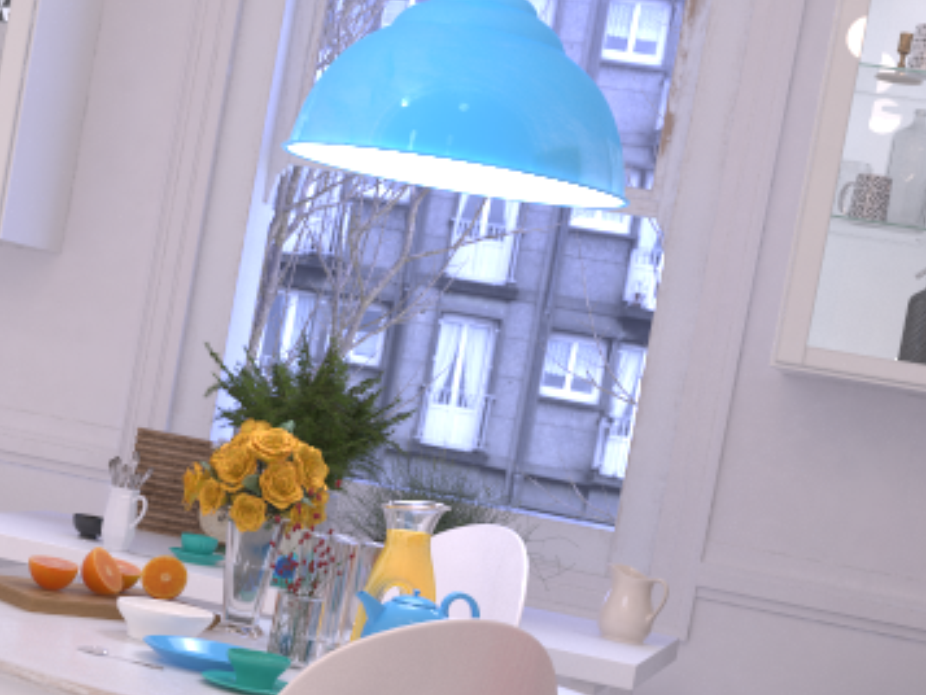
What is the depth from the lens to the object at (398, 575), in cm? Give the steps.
Edge pixels: (397, 500), (404, 625)
Physical size across the line of sight ~ 19.3 cm
Apparent size = sqrt((404 - 397)**2 + (625 - 500)**2) = 125 px
Focal length ~ 2300 px
Depth = focal length * physical size / apparent size = 2300 * 19.3 / 125 = 355.1 cm
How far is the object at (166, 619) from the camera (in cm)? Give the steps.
Edge pixels: (122, 616), (216, 616)
Physical size across the line of sight ~ 14.1 cm
Apparent size = 216 - 122 = 94 px
Depth = focal length * physical size / apparent size = 2300 * 14.1 / 94 = 345.0 cm
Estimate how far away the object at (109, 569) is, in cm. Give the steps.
Edge pixels: (28, 564), (187, 579)
Physical size across the line of sight ~ 25.8 cm
Apparent size = sqrt((187 - 28)**2 + (579 - 564)**2) = 160 px
Depth = focal length * physical size / apparent size = 2300 * 25.8 / 160 = 370.9 cm
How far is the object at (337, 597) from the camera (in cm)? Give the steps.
Edge pixels: (341, 533), (311, 662)
Physical size across the line of sight ~ 20.9 cm
Apparent size = sqrt((341 - 311)**2 + (662 - 533)**2) = 132 px
Depth = focal length * physical size / apparent size = 2300 * 20.9 / 132 = 364.2 cm
